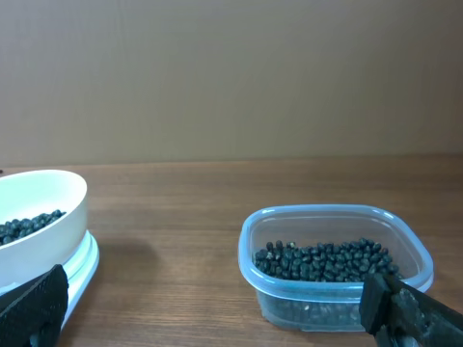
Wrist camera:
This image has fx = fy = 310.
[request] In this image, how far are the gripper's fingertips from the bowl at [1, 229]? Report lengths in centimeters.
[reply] I estimate 37.5 centimetres.
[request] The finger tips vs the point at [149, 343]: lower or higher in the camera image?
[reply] In the camera image, the finger tips appear higher than the point at [149, 343].
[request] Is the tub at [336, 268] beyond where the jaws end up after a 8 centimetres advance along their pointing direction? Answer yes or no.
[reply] yes
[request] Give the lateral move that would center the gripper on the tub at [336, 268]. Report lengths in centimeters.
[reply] 11.7 centimetres right.
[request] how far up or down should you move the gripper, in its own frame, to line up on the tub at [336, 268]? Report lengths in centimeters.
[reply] The gripper should go 14.8 centimetres down.
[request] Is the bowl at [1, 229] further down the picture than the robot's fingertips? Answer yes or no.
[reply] No.
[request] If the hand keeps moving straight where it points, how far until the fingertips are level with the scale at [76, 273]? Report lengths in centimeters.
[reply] 18.8 centimetres more.
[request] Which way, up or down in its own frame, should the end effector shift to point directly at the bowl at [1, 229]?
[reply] Go down.
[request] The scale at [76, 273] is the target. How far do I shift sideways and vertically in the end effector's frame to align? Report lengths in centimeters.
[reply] Go 15.6 centimetres left and 16.7 centimetres down.
